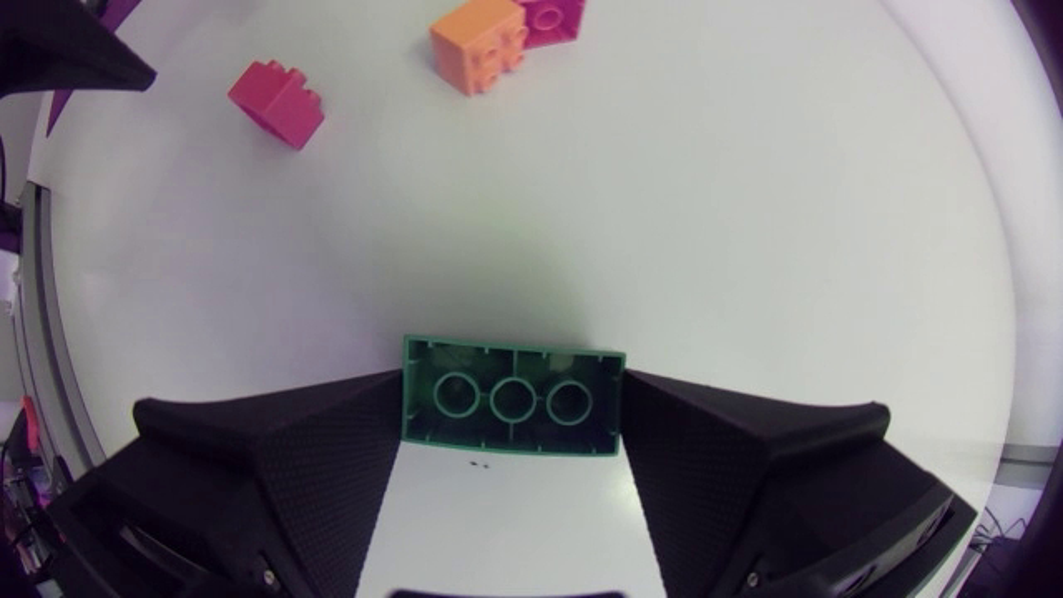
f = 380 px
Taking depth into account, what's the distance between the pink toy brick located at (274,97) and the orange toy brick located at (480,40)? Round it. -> 3 inches or so.
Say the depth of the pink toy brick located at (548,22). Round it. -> It's roughly 5 inches from the lens.
